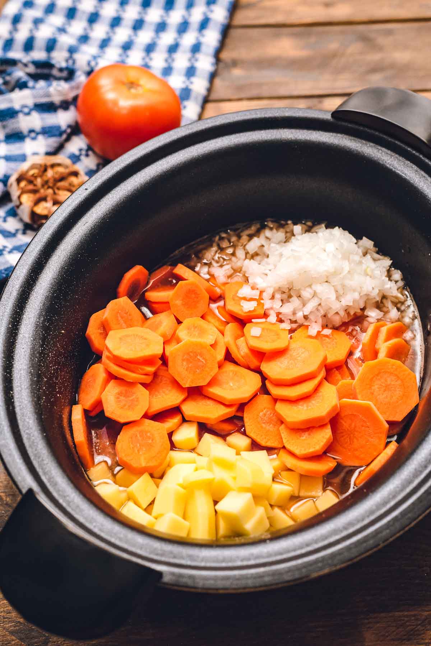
Q: Verify: width of the carrot slice located at (387, 387) > 2.1 cm? (yes/no)
A: yes
Q: What width must the gripper clear to close on the sliced carrot located at (357, 433)? In cm, please. Round it.
A: 3
Q: Quick check: the diced potato located at (200, 513) wider than 3 cm? (yes/no)
A: no
Q: How much distance separates the camera from the diced potato located at (200, 513)? In cm, please. Round it.
A: 40
Q: Where along the depth axis is the sliced carrot located at (357, 433), counting from the camera? In cm, please. Round it.
A: 43
Q: Range to the carrot slice located at (387, 387)? In cm, please. Round it.
A: 44
